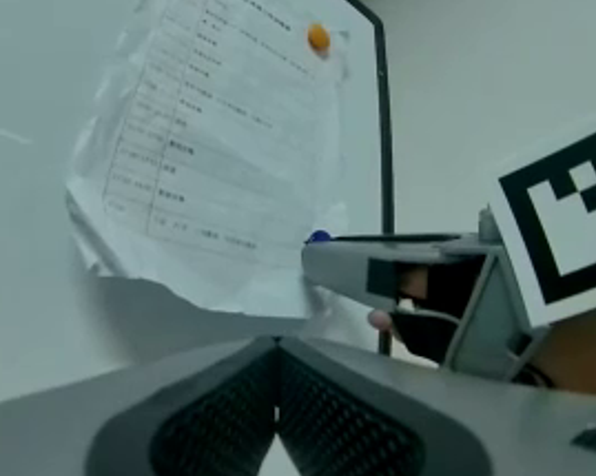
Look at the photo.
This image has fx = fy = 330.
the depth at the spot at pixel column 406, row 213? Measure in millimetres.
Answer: 1086 mm
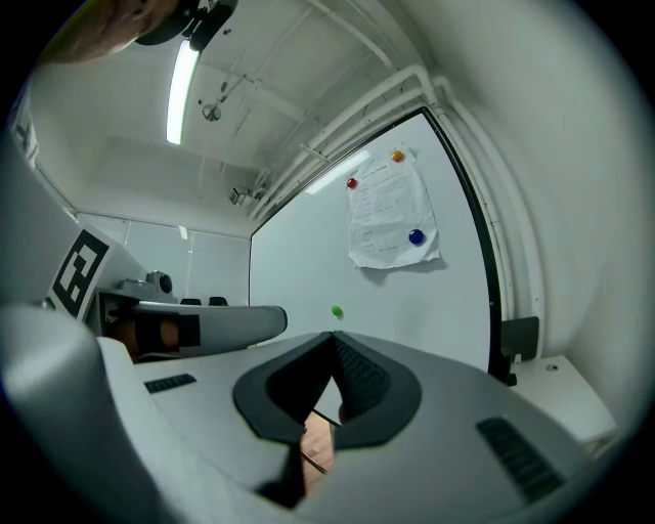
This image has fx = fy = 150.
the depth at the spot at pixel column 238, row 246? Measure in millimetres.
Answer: 2671 mm
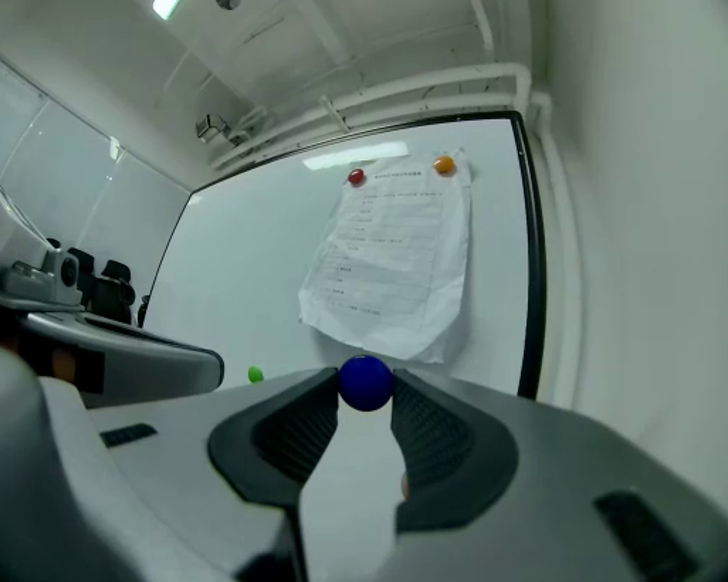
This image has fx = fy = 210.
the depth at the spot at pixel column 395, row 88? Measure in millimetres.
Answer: 1016 mm
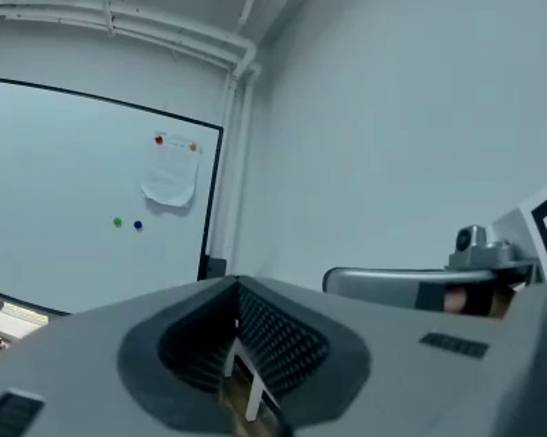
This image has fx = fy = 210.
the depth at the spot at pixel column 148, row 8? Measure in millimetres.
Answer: 895 mm
